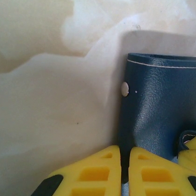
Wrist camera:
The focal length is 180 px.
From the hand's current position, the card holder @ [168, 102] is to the right.
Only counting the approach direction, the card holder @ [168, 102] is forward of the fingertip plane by 0.4 in.
